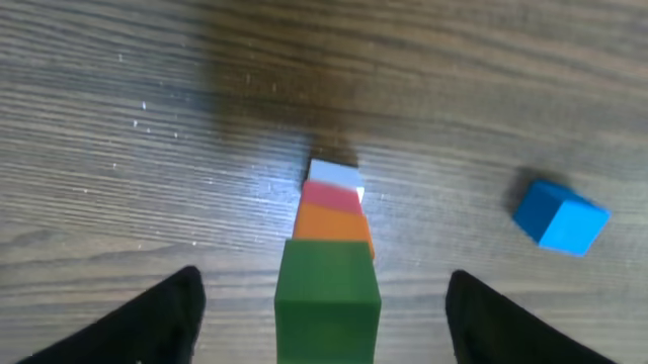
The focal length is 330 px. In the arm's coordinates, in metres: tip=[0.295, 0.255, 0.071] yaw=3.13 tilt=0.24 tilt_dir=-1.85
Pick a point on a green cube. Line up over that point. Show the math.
Green cube: pixel (327, 301)
Spot straight below the gripper: (325, 283)
Offset right in the image ≈ 0.001 m
Offset up in the image ≈ 0.006 m (measured parallel to the ground, though from here the point appears below the landing spot)
Image right, in the arm's axes = (cos(yaw), sin(yaw)) = (cos(3.13), sin(3.13)) = (-1.000, 0.012)
Image up, in the arm's axes = (-sin(yaw), cos(yaw)) = (-0.012, -1.000)
Move = offset right · image right + offset up · image up = 0.001 · (-1.000, 0.012) + 0.006 · (-0.012, -1.000) = (-0.001, -0.006) m
New position = tip + move = (0.295, 0.255) + (-0.001, -0.006) = (0.294, 0.249) m
Length of the move = √((-0.001)² + (-0.006)²) = 0.006 m
Lined up to begin with (within 0.02 m)? 0.006 < 0.02, so yes
